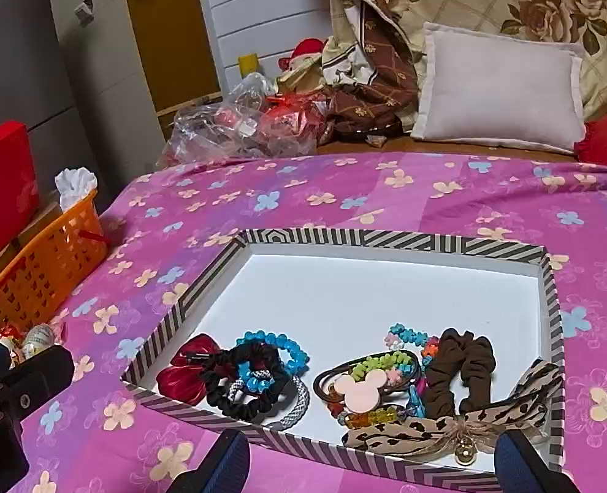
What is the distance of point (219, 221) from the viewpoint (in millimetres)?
577

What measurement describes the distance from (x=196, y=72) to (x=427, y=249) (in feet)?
4.494

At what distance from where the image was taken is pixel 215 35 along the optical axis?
1.228 m

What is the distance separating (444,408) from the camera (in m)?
0.214

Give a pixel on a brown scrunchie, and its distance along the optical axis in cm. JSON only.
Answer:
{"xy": [457, 363], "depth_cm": 24.0}

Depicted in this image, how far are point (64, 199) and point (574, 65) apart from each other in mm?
1161

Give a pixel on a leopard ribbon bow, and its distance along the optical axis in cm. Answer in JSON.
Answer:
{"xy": [455, 422], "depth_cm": 20.1}

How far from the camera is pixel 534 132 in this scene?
72.4 centimetres

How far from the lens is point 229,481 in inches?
3.40

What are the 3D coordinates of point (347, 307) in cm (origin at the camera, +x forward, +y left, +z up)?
(34.2, -4.1, -5.6)

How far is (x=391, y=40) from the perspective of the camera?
885 mm

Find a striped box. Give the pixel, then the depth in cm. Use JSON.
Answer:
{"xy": [394, 239], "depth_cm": 37.6}

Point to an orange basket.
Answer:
(38, 262)

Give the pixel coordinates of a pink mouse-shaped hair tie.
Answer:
[360, 388]

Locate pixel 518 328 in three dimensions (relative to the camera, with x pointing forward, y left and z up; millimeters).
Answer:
(272, -178, -63)

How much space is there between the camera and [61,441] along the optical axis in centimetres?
28.9

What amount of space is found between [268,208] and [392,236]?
256mm

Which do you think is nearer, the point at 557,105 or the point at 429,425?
the point at 429,425

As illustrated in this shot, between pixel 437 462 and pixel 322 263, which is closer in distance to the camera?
pixel 437 462

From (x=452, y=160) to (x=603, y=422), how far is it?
0.507m

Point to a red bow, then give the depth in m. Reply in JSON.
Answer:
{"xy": [189, 373], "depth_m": 0.301}

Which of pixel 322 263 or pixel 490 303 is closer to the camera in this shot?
pixel 490 303

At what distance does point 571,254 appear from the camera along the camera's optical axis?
0.341 meters
